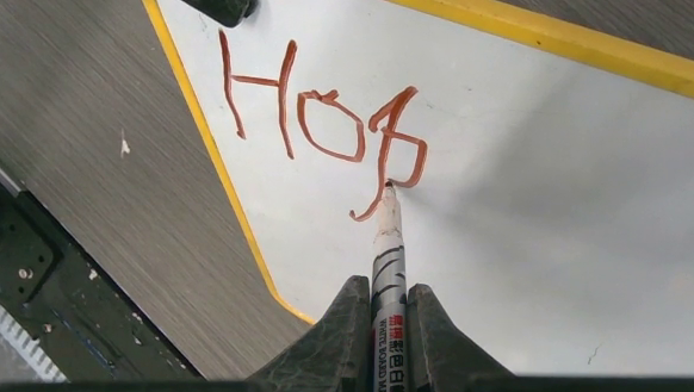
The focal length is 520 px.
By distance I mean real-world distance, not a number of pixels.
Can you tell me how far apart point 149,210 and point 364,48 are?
346 mm

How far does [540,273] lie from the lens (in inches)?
7.06

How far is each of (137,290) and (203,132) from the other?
276mm

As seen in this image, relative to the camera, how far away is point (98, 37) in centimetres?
44.8

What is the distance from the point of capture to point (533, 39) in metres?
0.118

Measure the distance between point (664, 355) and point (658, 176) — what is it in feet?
0.295

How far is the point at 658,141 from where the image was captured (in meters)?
0.118

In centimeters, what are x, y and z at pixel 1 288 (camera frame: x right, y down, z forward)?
(-31.7, 8.7, 50.4)

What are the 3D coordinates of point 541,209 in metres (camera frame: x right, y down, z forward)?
(0.061, 0.004, 0.156)

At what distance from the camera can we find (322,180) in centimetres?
20.7

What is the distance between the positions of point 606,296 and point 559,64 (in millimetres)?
92

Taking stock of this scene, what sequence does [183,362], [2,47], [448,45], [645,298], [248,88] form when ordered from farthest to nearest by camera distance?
[2,47]
[183,362]
[248,88]
[645,298]
[448,45]

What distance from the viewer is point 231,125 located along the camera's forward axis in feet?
0.695

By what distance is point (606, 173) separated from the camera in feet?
0.437

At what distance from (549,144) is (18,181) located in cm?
50.0

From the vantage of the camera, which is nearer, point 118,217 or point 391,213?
point 391,213

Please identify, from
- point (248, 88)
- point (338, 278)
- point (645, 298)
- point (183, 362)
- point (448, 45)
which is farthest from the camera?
point (183, 362)

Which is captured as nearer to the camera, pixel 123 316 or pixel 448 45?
pixel 448 45

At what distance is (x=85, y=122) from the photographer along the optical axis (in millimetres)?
461

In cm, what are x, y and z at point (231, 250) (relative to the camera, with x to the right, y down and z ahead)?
(-9.0, 4.4, 41.9)

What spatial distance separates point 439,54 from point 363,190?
7.4 cm

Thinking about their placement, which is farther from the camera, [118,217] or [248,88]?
[118,217]

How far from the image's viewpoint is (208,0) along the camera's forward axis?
0.494 feet
